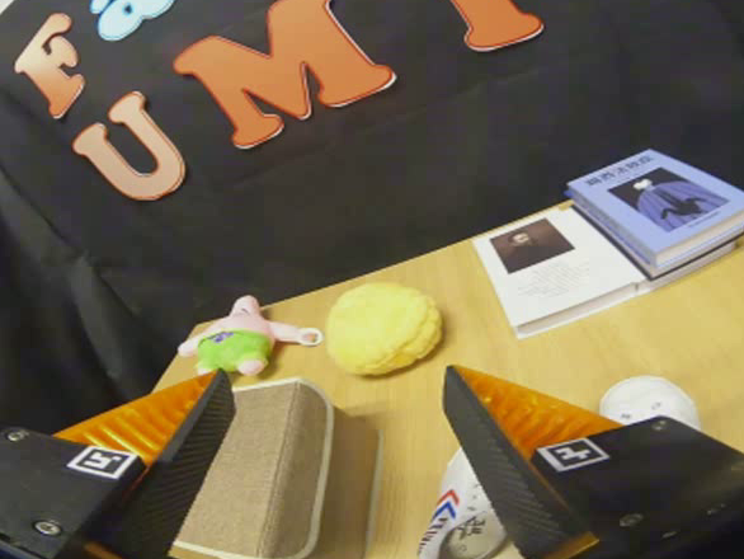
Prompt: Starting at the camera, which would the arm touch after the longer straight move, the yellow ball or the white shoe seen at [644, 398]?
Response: the yellow ball

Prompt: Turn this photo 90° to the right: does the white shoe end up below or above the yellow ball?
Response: below

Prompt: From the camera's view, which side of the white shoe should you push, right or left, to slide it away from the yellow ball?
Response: left

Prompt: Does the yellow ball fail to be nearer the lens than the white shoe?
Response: yes

